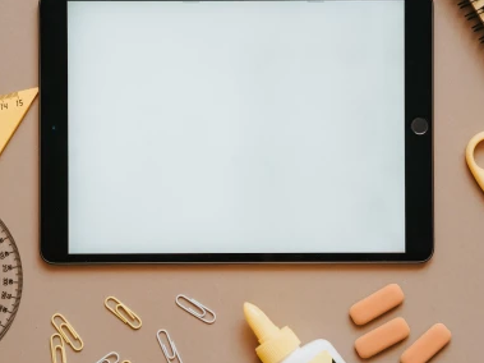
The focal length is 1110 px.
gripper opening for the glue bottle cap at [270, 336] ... 0.022m
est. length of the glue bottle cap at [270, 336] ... 0.040m
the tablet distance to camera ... 0.677m
